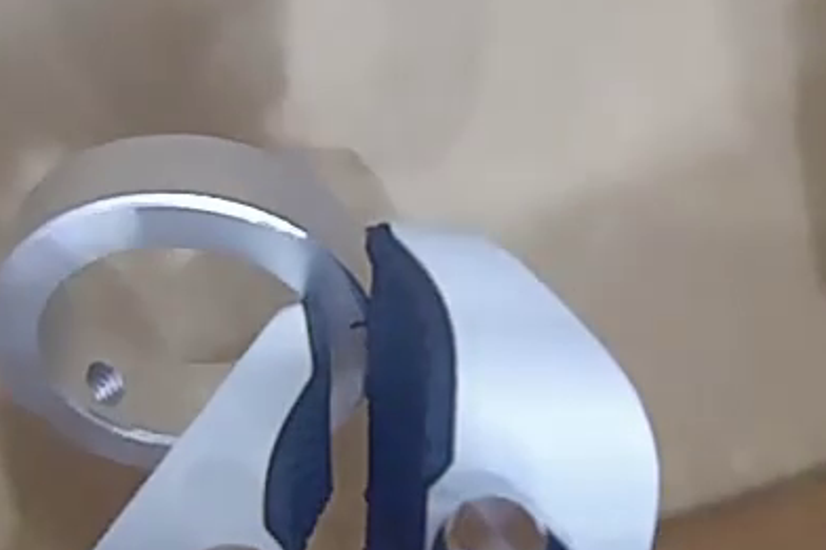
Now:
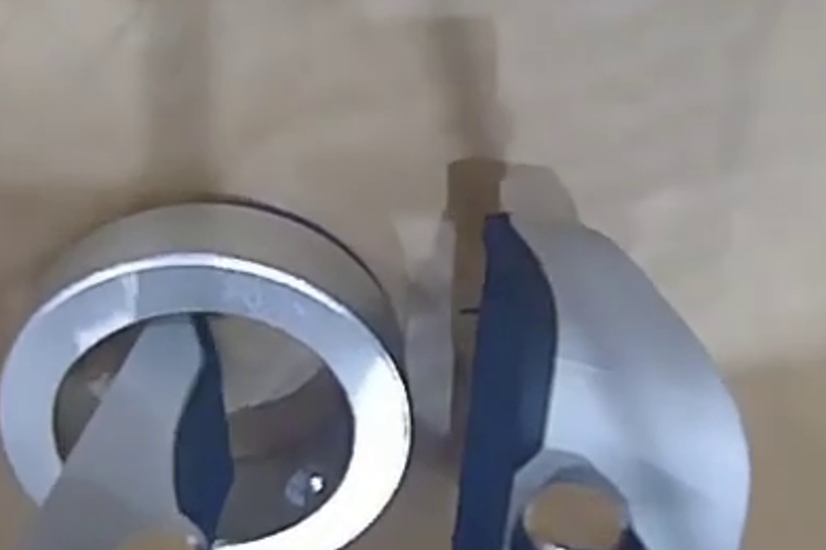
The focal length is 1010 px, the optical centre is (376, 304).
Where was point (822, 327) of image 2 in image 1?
[660, 152]
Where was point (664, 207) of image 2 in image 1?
[533, 50]
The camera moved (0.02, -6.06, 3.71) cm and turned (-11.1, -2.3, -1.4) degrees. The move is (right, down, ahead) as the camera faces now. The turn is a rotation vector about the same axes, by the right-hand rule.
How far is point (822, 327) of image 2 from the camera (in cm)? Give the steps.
Match in image 1: (660, 152)
Lens distortion: too large to triangulate
Depth ≈ 12.5 cm
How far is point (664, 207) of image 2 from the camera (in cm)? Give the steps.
Match in image 1: (533, 50)
Lens distortion: small
With the camera's turn undone = (533, 50) rotated by (11.1, 2.3, 1.4) degrees = (597, -170)
Shift in y = -170 - 207 = -377 px
Pixels from centre = -170 - 304 = -474 px
Depth = (focal length × move down - pixels from centre × move ahead) / shift = (1010 × (-6.06) - (-474) × 3.71) / (-377) = (-6120.6 - (-1758.54)) / (-377) = -4362.06 / (-377) = 11.6 cm
